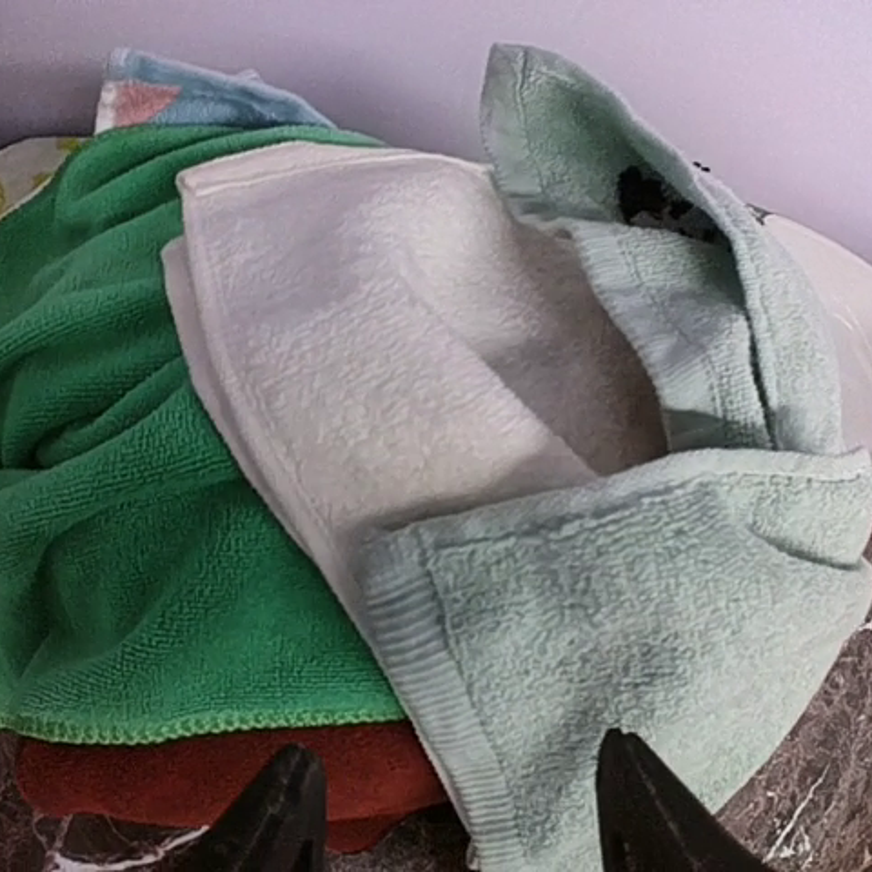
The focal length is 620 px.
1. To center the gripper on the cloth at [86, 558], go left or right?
left
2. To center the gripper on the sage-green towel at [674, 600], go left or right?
right
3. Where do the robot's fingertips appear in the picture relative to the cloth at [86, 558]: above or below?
below
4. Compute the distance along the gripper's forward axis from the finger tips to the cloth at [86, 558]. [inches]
1.7 inches
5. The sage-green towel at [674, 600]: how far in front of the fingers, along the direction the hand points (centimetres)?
3.8 centimetres
